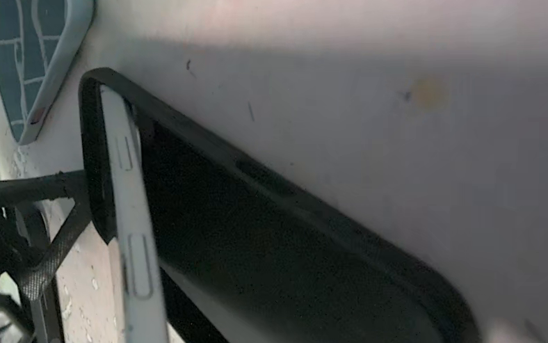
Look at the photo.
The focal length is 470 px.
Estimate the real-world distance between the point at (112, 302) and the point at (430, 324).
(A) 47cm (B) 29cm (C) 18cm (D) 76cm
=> (C) 18cm
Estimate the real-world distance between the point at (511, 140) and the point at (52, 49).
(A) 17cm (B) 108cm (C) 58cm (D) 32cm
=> (A) 17cm
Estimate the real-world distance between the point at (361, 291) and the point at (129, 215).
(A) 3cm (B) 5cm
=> (B) 5cm
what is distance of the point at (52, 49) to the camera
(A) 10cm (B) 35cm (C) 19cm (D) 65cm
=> (C) 19cm
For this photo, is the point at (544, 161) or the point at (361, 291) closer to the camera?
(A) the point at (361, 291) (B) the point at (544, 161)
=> (B) the point at (544, 161)
